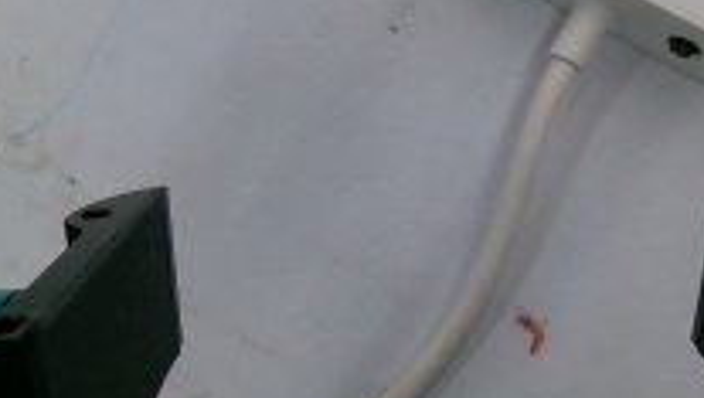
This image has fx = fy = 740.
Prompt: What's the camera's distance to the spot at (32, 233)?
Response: 22.3 cm

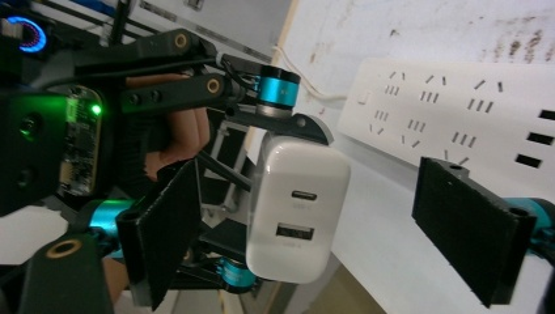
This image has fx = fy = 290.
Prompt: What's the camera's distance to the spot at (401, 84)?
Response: 25.9 cm

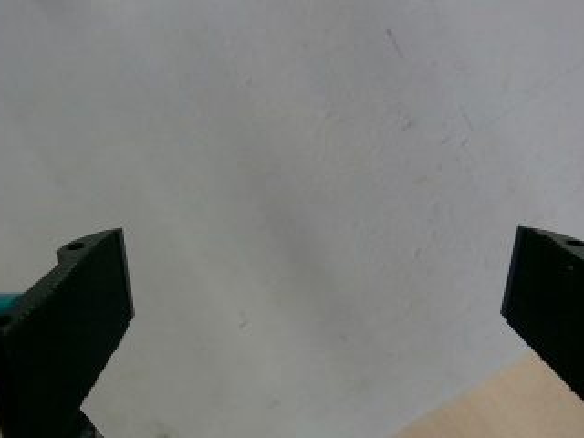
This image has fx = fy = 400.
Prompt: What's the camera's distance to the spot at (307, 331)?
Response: 21.0 cm

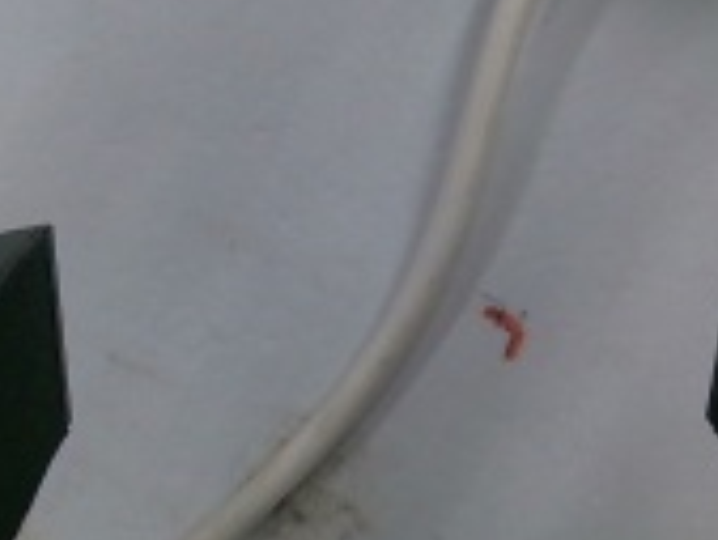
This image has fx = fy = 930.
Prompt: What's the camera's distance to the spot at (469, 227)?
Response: 18.4 cm

